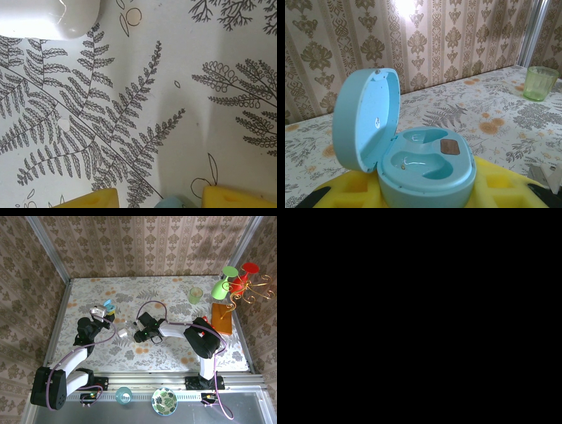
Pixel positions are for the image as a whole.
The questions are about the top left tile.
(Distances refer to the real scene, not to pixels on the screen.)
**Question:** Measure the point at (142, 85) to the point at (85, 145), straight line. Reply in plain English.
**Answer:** Taking depth into account, the point at (142, 85) and the point at (85, 145) are 38 mm apart.

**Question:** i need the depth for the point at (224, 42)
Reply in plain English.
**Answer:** The point at (224, 42) sits 88 mm from the camera.

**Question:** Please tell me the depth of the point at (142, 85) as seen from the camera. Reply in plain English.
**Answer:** Seen from the camera, the point at (142, 85) lies at a depth of 102 mm.

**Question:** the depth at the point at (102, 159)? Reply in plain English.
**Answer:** From the viewpoint of this photo, the point at (102, 159) is 110 mm away.

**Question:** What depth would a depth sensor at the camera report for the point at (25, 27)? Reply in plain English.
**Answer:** From where the picture was taken, the point at (25, 27) is about 104 mm away.

